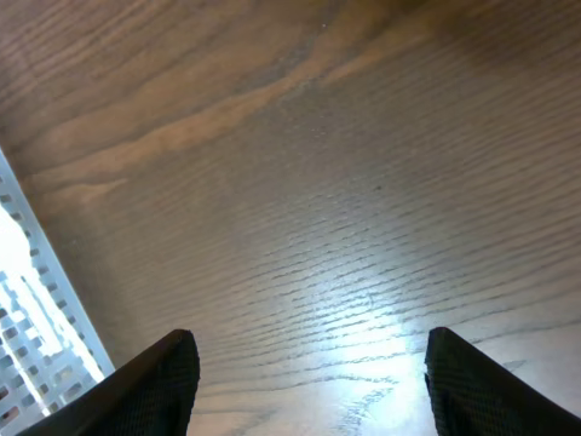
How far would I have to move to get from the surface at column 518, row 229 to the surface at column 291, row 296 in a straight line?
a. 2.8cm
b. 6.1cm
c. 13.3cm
c.
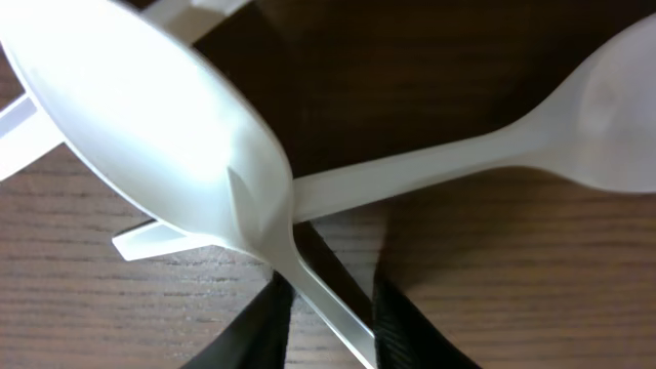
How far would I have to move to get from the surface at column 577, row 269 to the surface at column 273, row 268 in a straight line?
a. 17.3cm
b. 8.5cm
b.
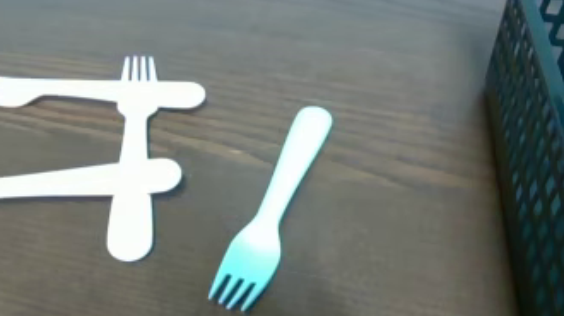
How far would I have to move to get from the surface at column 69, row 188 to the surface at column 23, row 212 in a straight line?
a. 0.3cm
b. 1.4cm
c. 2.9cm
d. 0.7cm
c.
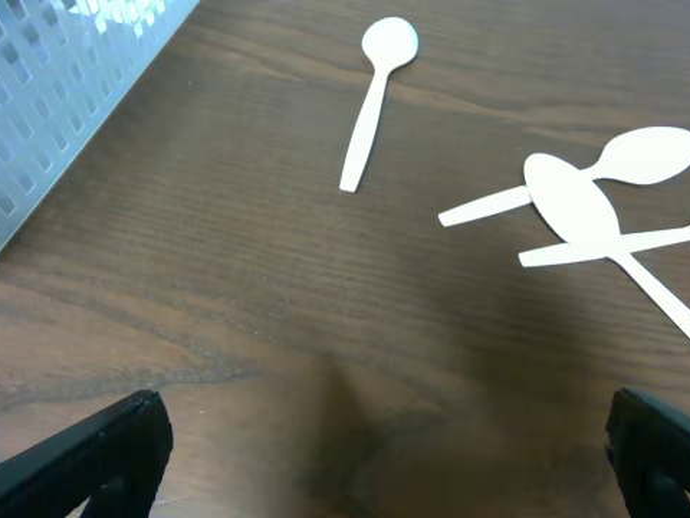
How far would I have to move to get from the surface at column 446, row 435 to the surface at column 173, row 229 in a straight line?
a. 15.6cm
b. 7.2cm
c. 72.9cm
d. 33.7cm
a.
